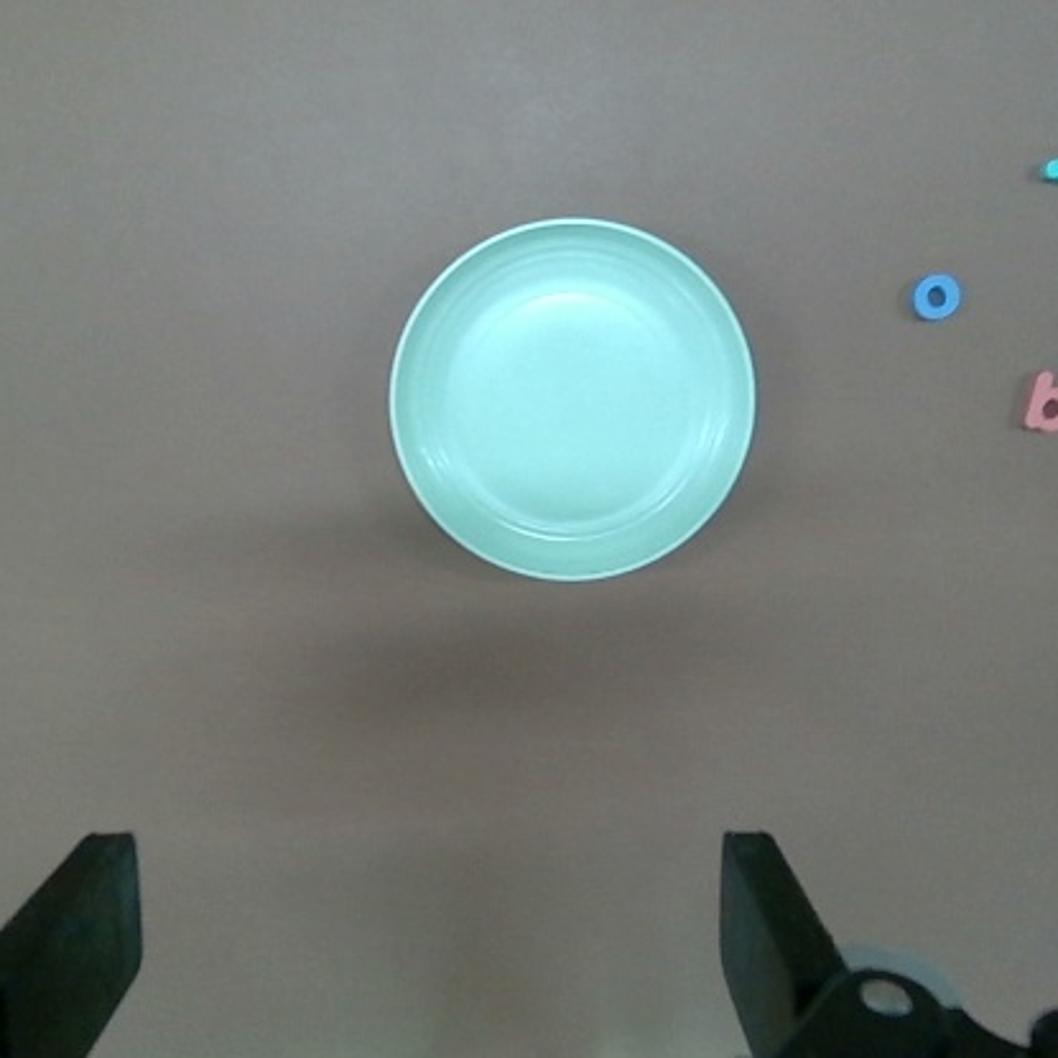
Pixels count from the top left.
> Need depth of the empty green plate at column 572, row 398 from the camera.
21.9 inches
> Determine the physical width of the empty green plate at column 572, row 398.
7.8 inches
